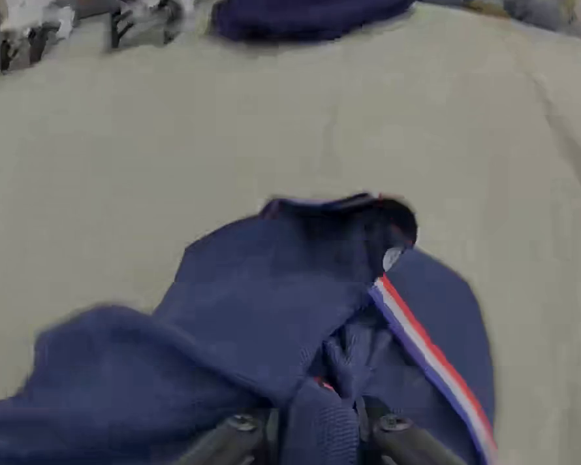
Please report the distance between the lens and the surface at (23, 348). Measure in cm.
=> From the viewpoint of this photo, the surface at (23, 348) is 23.1 cm away.
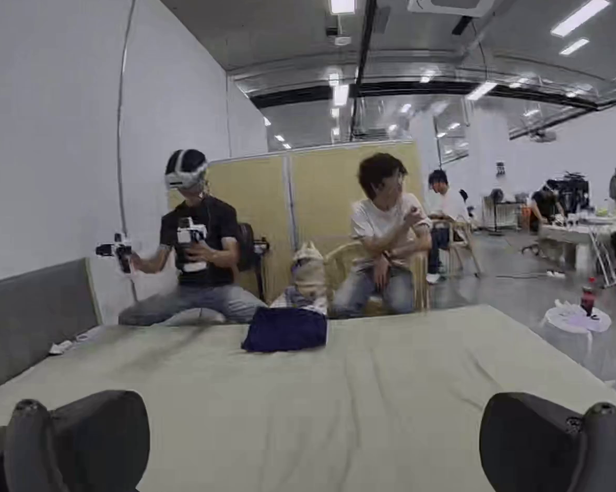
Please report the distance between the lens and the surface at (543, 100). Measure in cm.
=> From the viewpoint of this photo, the surface at (543, 100) is 581.1 cm away.
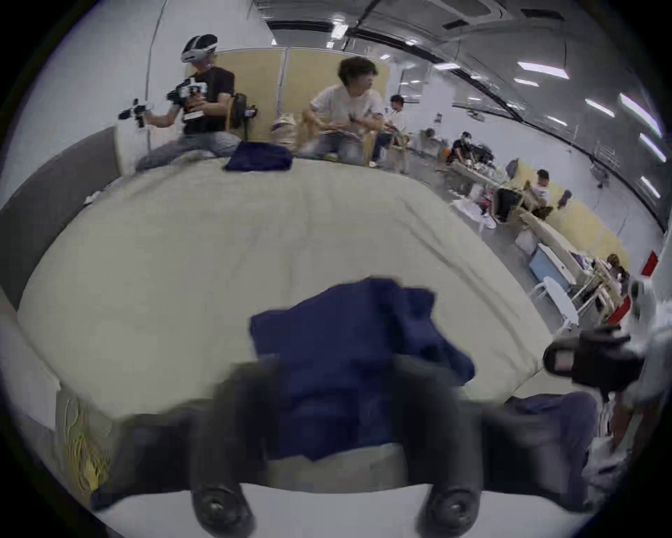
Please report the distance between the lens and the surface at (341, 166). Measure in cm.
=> From the viewpoint of this photo, the surface at (341, 166) is 97.2 cm away.
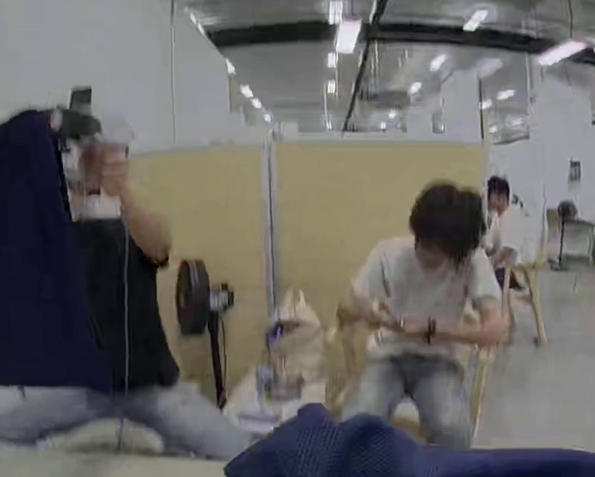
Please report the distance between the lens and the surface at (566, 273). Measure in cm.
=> From the viewpoint of this photo, the surface at (566, 273) is 595.5 cm away.
